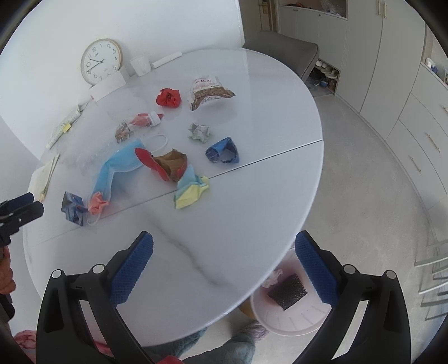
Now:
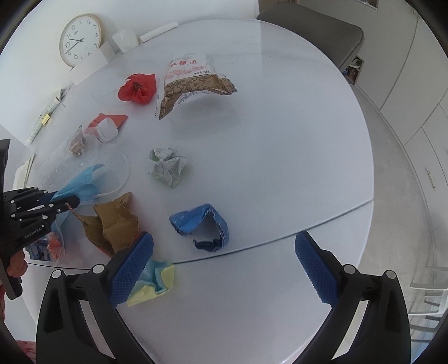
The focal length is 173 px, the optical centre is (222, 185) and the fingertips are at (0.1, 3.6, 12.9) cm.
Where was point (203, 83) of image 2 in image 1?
[217, 91]
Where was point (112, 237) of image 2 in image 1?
[170, 164]
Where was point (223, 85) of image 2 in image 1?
[227, 93]
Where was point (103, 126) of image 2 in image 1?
[152, 115]
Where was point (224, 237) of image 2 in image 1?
[237, 154]
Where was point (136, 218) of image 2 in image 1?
[185, 155]
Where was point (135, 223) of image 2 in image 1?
[184, 159]
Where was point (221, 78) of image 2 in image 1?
[225, 89]
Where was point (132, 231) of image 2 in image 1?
[182, 163]
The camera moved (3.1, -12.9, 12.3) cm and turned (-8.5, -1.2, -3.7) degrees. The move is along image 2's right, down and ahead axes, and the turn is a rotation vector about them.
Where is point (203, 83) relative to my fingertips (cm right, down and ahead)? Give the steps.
Match in image 1: (217, 91)
Lens distortion: too large to triangulate
Depth by eye ≈ 17.6 cm
Right of the camera ≈ -2.3 cm
Down from the camera ≈ -11.9 cm
Offset = (right, down, depth) - fingertips = (-2.3, -11.9, 17.6) - (0.1, 3.6, 12.9) = (-2.4, -15.5, 4.7) cm
If I closed now, would that point be between the fingertips? no
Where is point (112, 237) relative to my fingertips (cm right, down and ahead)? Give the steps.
Match in image 1: (170, 164)
Lens distortion: too large to triangulate
Depth by eye ≈ 13.7 cm
Right of the camera ≈ -10.7 cm
Down from the camera ≈ 5.0 cm
Offset = (right, down, depth) - fingertips = (-10.7, 5.0, 13.7) - (0.1, 3.6, 12.9) = (-10.8, 1.4, 0.8) cm
If I closed now, would that point be between the fingertips? no
